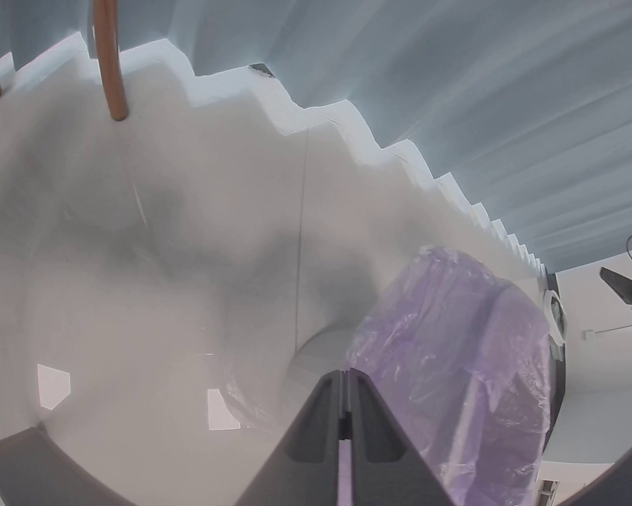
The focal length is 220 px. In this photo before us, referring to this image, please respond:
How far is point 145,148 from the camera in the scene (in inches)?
9.79

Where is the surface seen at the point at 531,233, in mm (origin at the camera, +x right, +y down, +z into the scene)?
(1019, -101, 769)

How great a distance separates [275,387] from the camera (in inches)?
9.79

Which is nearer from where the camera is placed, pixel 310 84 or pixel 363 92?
pixel 310 84

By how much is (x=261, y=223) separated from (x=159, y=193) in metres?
0.139

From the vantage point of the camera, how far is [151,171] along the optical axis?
0.247 meters

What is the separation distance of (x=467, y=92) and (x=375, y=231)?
38.5 cm

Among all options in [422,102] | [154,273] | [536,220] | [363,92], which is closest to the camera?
[154,273]

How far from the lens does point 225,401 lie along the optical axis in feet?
0.717

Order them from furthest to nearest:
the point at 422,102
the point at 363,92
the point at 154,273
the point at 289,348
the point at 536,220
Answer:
the point at 536,220, the point at 363,92, the point at 422,102, the point at 289,348, the point at 154,273

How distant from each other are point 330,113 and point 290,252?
0.343 metres

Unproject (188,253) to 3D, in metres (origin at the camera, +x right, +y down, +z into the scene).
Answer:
(-0.152, 0.000, 0.249)

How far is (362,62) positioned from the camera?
30.5cm

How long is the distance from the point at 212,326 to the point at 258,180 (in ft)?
0.684

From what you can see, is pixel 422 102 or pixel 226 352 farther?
pixel 422 102

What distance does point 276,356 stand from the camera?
0.860 ft

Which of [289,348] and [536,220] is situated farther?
[536,220]

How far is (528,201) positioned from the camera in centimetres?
56.3

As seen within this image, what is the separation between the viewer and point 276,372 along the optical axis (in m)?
0.256

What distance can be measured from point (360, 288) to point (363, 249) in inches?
2.72

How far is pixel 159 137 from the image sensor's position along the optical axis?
10.30 inches

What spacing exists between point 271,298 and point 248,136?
0.832ft

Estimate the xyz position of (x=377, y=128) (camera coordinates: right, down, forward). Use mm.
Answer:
(125, -264, 423)
